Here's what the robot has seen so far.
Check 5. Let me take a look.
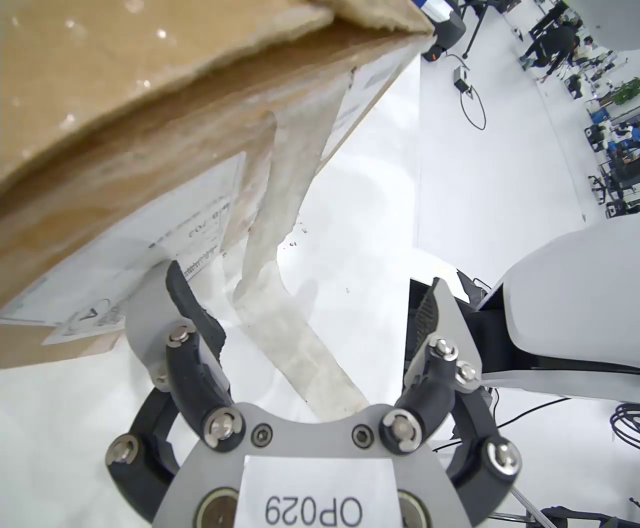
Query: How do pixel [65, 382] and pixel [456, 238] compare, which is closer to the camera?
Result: pixel [65, 382]
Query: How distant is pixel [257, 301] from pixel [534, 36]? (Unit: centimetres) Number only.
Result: 593
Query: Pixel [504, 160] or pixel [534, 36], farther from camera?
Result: pixel [534, 36]
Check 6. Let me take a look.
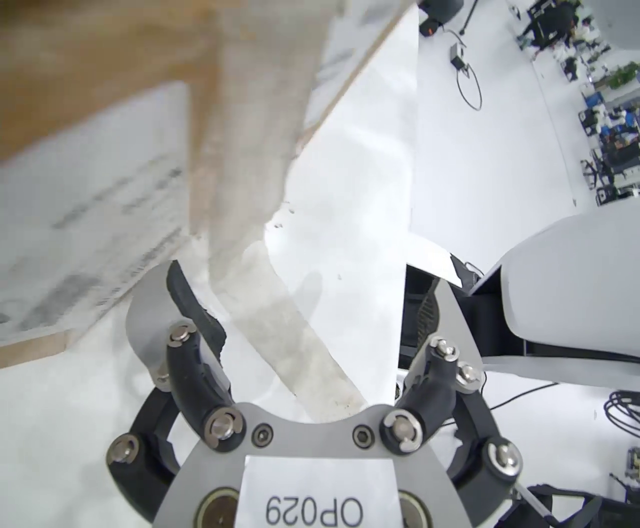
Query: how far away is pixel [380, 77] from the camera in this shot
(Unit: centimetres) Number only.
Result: 33
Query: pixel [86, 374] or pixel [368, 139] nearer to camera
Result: pixel [86, 374]
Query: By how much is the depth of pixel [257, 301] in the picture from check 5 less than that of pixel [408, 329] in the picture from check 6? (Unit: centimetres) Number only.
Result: 53
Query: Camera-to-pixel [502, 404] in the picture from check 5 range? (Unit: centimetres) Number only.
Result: 130
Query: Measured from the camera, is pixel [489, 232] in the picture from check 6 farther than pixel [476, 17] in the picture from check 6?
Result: no
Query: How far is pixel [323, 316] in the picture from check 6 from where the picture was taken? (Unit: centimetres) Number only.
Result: 22
